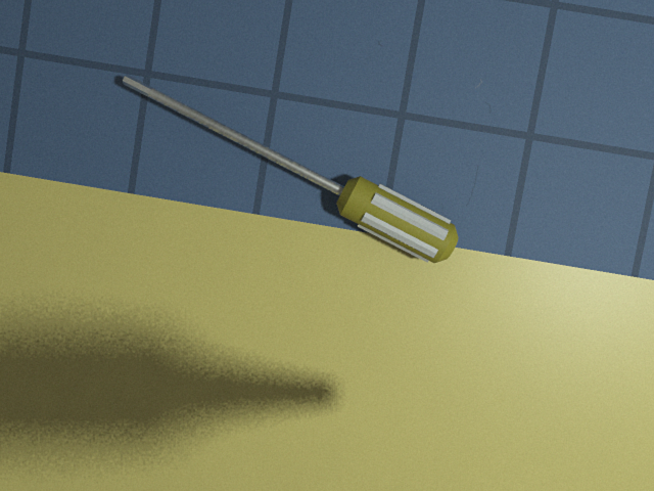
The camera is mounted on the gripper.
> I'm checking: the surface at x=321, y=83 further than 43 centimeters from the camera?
nope
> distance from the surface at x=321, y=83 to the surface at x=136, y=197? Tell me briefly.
Just about 7.7 centimeters.
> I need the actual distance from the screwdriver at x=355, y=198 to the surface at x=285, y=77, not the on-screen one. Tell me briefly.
Close to 5.1 centimeters.
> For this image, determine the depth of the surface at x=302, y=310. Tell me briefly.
Close to 21.4 centimeters.
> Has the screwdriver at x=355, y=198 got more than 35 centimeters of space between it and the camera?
nope
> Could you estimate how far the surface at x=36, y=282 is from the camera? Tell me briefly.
It's roughly 21.6 centimeters from the lens.
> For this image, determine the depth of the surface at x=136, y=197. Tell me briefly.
21.3 centimeters, roughly.
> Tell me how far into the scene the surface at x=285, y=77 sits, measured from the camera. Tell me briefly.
Somewhere near 20.8 centimeters.
